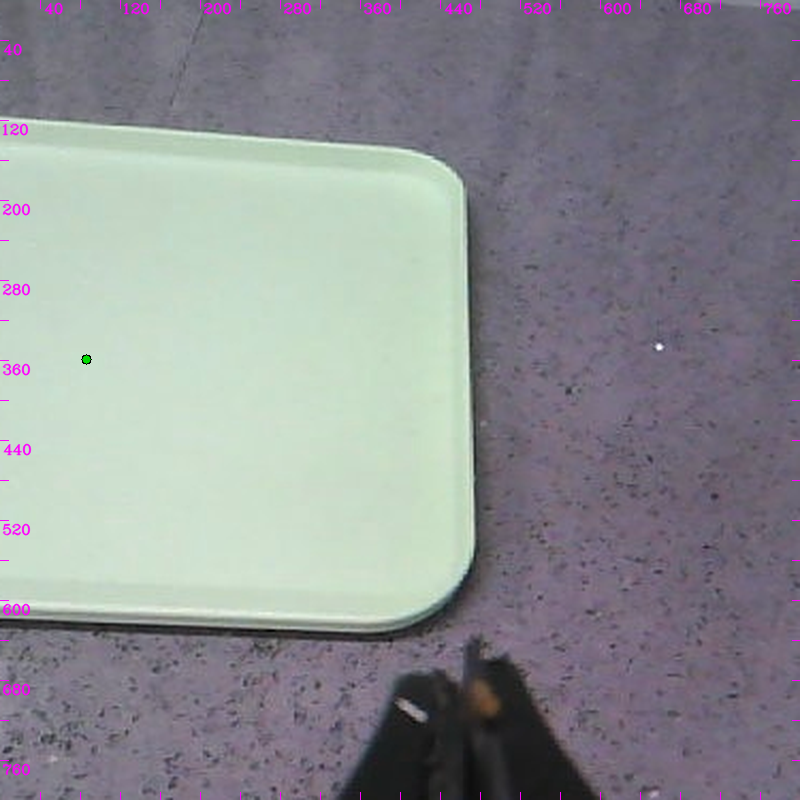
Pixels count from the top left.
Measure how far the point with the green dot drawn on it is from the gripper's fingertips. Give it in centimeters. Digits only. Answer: 31.0
